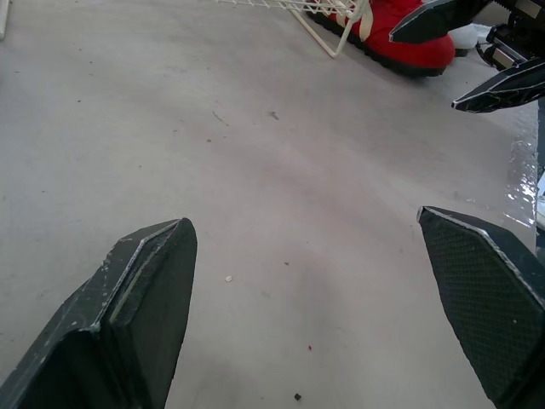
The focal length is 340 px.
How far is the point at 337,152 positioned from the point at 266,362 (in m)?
0.136

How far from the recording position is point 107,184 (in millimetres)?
151

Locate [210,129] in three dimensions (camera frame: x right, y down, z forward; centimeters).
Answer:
(-3.9, -4.4, 19.8)

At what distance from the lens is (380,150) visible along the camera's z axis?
0.225 meters

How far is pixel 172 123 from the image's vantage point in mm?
192

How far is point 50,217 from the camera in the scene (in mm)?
132

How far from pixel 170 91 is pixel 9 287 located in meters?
0.145

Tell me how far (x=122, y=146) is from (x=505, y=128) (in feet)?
1.019

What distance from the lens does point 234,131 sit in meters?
0.202

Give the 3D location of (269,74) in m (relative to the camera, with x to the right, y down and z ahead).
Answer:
(-0.005, -0.101, 0.261)

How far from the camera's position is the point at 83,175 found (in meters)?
0.151

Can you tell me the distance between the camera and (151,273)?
67 millimetres

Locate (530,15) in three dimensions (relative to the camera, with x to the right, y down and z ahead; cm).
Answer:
(16.5, -12.1, 21.7)

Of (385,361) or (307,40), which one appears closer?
(385,361)

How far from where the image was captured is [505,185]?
0.759ft

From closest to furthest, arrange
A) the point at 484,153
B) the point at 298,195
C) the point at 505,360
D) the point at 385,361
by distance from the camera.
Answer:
the point at 505,360
the point at 385,361
the point at 298,195
the point at 484,153

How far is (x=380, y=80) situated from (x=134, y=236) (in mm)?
286

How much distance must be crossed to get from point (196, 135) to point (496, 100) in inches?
7.22

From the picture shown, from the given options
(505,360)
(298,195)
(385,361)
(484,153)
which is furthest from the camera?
(484,153)

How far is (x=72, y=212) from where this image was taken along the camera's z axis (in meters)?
0.136

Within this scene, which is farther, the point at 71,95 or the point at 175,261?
the point at 71,95

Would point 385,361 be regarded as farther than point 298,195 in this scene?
No

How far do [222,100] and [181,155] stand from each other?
63mm
